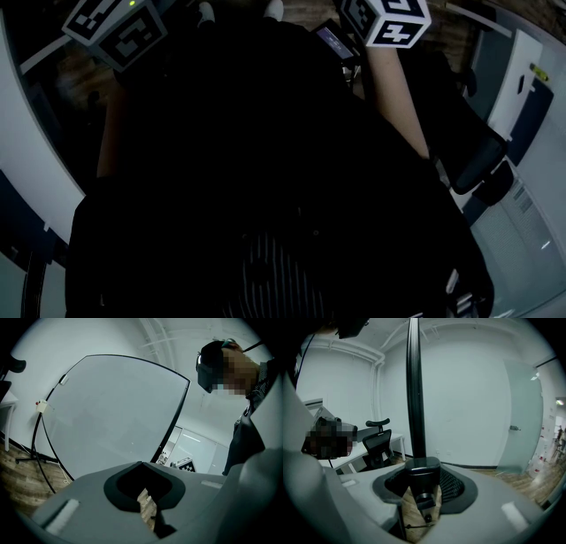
**Range to the spot at pixel x=192, y=411 (metres)?**
2.29

**If I drew a straight line from the spot at pixel x=187, y=425 to the spot at pixel x=171, y=457, how long would it be (metres)?**
1.33

**If I'm looking through this camera, how far away is the spot at pixel x=171, y=457 (metres)?**
2.09

**Estimate, in the real 3D scene, the distance from the spot at pixel x=191, y=448 to the spot at pixel x=192, y=411. (Unit: metres)**
1.50

